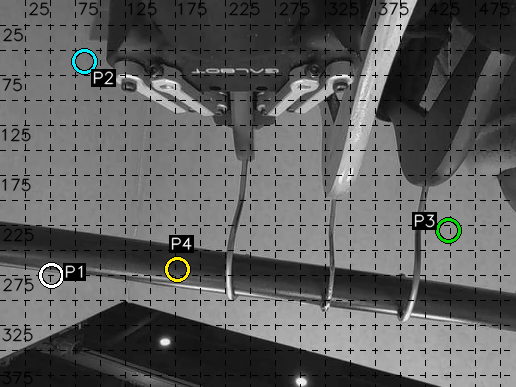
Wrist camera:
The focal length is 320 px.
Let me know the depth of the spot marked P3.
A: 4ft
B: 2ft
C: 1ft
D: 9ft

A

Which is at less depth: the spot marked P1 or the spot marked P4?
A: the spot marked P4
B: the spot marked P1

A

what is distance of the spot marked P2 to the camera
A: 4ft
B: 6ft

A

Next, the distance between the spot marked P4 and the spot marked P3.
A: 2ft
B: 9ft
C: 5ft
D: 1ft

C

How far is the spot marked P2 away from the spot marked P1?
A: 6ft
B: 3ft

B

